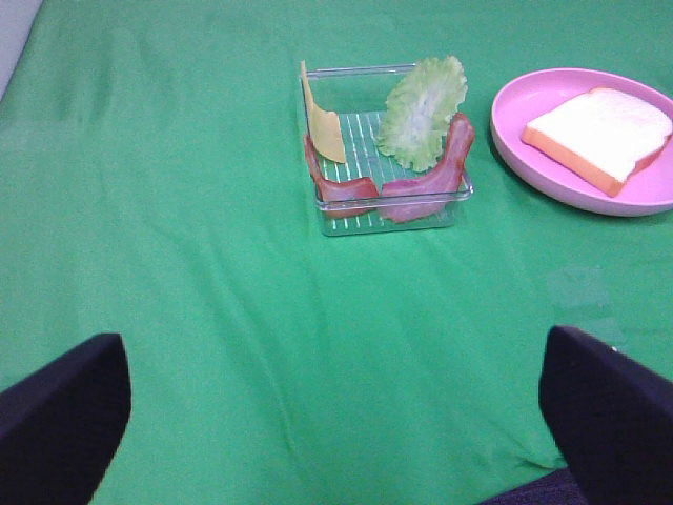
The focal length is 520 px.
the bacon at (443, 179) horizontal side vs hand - right
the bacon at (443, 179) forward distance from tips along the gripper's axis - 364 millimeters
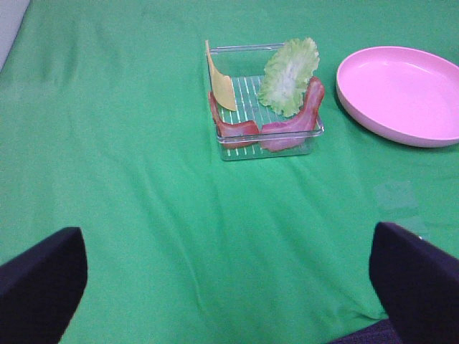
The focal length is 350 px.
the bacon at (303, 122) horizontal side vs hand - right
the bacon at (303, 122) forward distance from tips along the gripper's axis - 353 millimeters
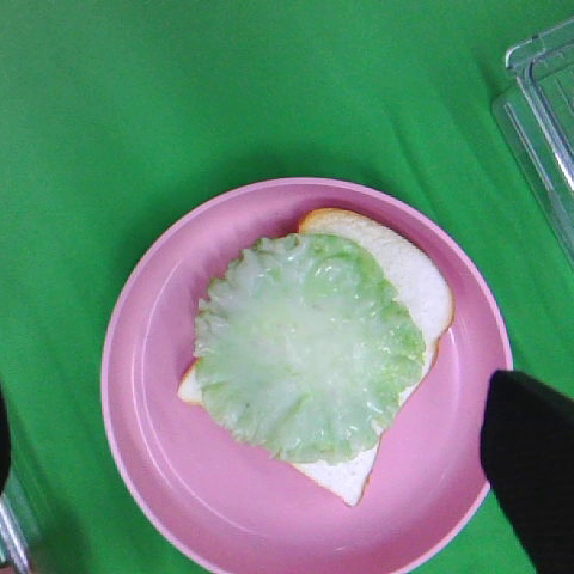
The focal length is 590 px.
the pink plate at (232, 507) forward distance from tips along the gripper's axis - 144 millimeters
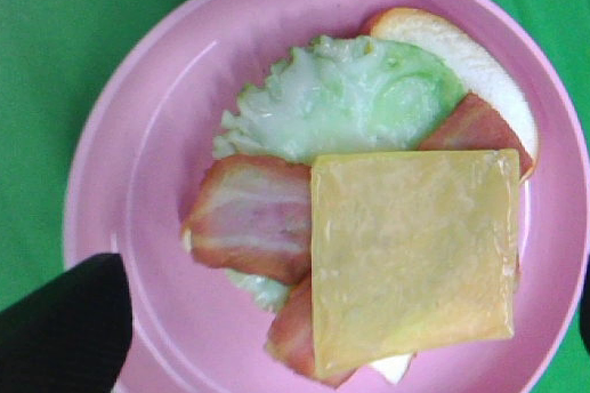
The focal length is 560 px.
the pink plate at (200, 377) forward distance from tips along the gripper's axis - 75 millimeters
